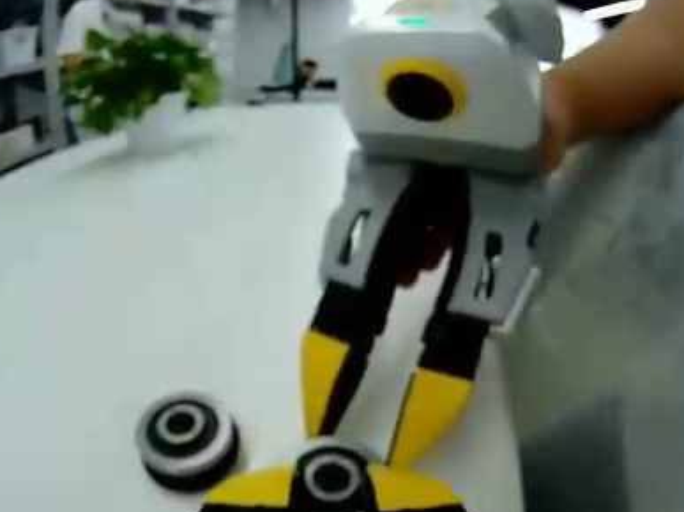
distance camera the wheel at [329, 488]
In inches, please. 4.4 inches
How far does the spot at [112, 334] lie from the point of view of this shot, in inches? 8.0 inches
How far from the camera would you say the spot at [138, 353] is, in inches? 7.5 inches
